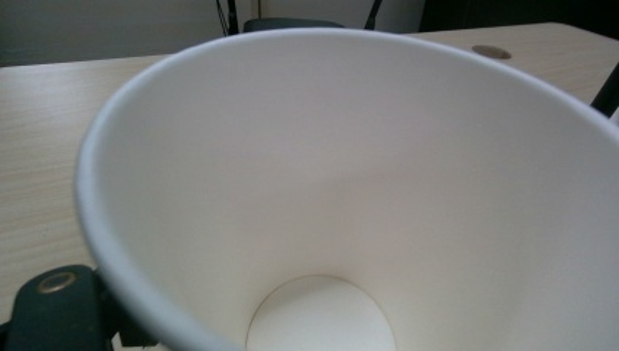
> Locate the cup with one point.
x=365, y=190
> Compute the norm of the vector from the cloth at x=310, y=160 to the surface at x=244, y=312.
I don't see any cloth in this image.
